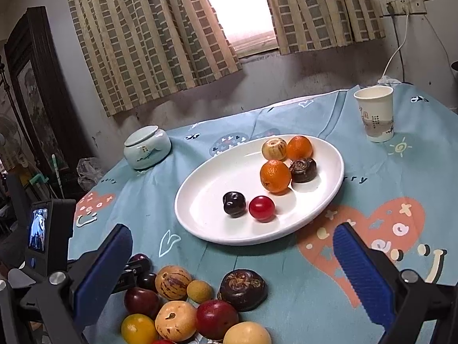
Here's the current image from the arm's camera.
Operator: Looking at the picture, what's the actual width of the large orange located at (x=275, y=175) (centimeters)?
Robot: 4.6 centimeters
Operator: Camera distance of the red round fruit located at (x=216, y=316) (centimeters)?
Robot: 17.5 centimeters
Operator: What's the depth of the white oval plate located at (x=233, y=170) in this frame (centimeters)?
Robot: 44.3 centimeters
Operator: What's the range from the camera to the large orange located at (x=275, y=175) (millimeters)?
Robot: 327 millimeters
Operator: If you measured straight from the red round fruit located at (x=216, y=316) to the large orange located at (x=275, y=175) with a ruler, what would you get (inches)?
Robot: 7.9 inches
